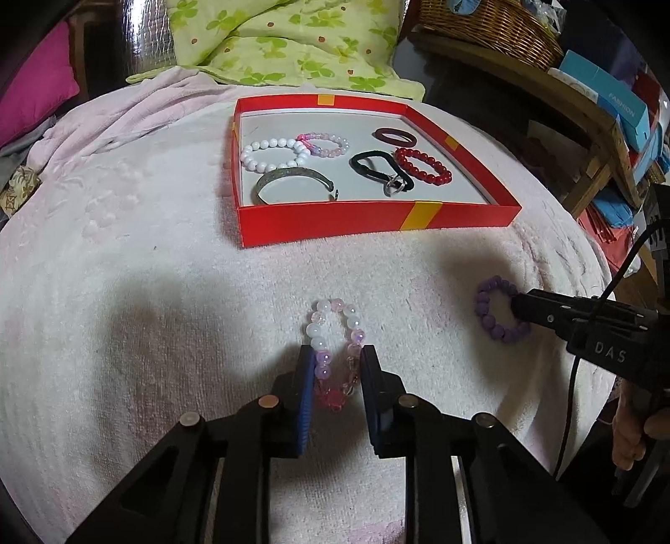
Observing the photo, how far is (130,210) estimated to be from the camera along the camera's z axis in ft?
0.543

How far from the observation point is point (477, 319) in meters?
0.153

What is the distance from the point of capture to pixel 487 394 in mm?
125

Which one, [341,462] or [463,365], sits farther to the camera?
[463,365]

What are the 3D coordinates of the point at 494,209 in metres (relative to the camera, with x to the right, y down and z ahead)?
(0.146, -0.071, 0.195)

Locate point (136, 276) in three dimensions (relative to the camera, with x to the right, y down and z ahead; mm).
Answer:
(-132, -7, 134)

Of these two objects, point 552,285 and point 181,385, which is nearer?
point 181,385

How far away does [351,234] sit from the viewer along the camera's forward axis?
0.176 m

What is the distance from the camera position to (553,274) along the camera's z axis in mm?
202

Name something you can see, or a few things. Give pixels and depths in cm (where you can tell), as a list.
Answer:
- basket (490, 25)
- red tray (376, 217): 16.6 cm
- pink-and-white bead bracelet (335, 331)

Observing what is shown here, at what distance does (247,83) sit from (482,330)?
0.639 meters

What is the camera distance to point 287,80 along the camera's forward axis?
44.9 cm

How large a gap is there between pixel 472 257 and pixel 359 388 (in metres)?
0.139

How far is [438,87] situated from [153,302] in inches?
47.97

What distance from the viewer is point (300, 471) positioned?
95 millimetres

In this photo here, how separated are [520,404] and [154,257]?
0.264 meters

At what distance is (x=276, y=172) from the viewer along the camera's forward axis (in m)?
0.193

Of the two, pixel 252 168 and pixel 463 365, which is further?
pixel 252 168
